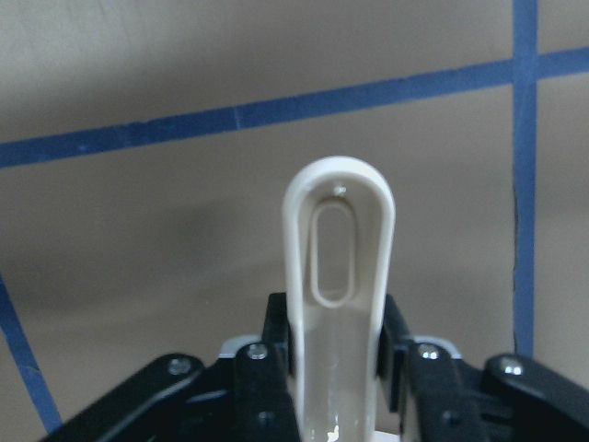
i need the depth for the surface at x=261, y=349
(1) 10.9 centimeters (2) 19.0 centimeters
1
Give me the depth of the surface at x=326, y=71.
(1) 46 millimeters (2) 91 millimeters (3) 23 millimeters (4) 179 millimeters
4
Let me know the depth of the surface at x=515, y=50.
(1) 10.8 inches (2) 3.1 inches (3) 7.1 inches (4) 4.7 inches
3
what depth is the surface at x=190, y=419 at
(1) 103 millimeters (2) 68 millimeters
1
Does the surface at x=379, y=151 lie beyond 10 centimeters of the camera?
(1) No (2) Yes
2
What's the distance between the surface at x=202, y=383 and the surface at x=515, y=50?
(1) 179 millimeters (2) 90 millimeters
1
